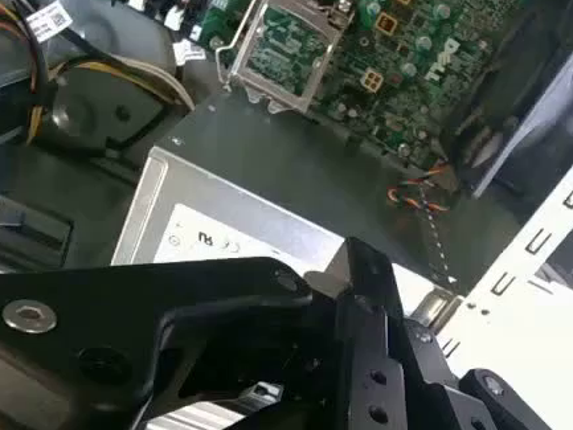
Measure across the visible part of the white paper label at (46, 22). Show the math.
Real span ≈ 2.1 cm
Edge pixels: (32, 31), (65, 11)
Span in the image = √((65 - 32)² + (31 - 11)²) = 39 px
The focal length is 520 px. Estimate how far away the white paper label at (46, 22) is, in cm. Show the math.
Distance from the camera = focal length × real span / span in the image = 520 × 2.1 / 39 = 28.0 cm
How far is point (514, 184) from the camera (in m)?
0.21
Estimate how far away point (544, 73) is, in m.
0.20
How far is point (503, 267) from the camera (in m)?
0.21
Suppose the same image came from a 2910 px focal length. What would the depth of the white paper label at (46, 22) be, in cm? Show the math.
Distance from the camera = focal length × real span / span in the image = 2910 × 2.1 / 39 = 156.7 cm
